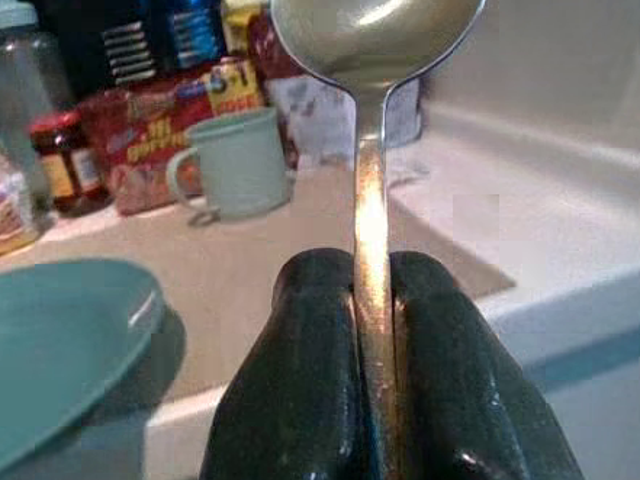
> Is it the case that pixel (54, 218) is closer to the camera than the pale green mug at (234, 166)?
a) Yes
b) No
b
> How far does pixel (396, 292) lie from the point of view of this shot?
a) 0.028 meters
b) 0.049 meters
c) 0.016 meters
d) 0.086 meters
d
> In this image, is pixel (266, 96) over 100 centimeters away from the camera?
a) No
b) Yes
a
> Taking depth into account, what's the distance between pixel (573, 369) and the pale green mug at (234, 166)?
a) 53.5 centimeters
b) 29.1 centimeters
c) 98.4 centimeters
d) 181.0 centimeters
b
